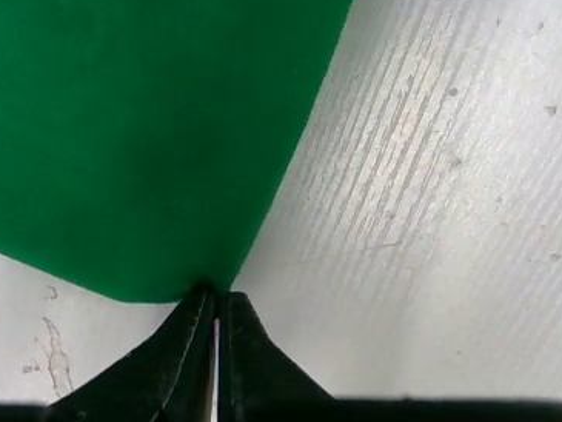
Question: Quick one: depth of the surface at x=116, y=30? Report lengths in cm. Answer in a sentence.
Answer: Looking through the camera, the surface at x=116, y=30 is about 13.5 cm away.

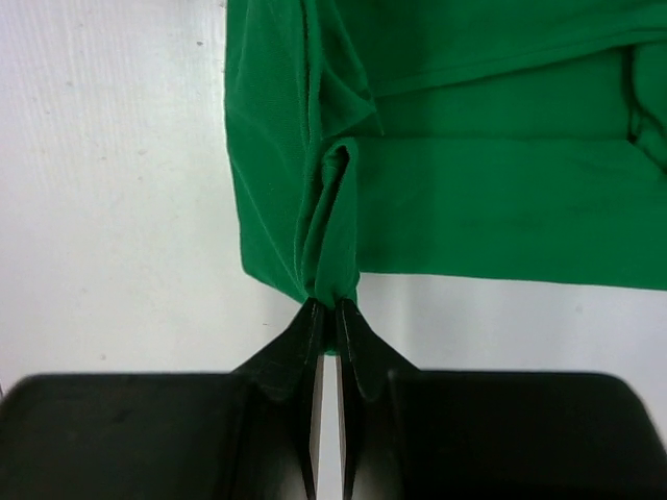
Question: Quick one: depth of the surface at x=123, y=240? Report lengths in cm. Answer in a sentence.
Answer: Looking through the camera, the surface at x=123, y=240 is about 27.9 cm away.

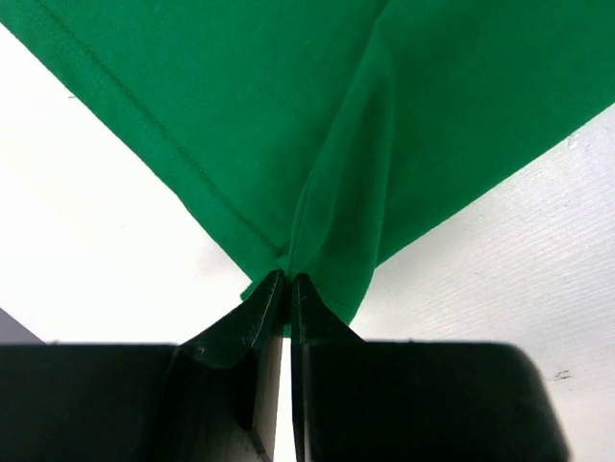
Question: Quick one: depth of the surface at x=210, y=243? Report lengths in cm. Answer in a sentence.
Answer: Looking through the camera, the surface at x=210, y=243 is about 19.7 cm away.

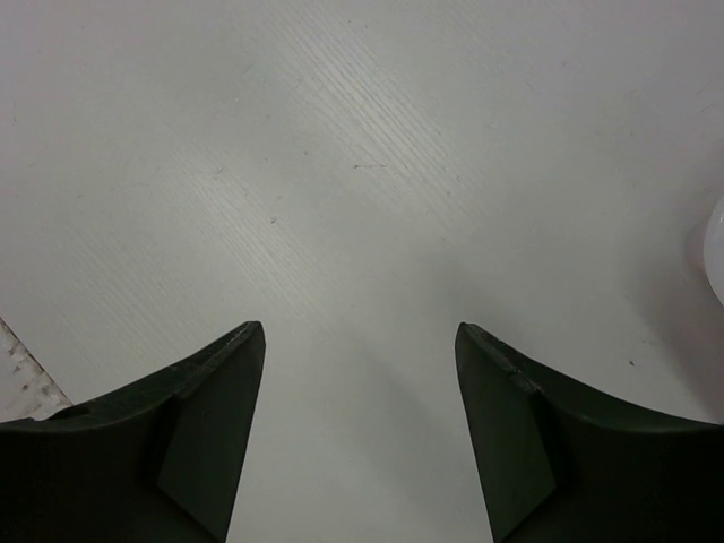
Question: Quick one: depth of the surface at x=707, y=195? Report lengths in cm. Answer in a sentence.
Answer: Looking through the camera, the surface at x=707, y=195 is about 26.6 cm away.

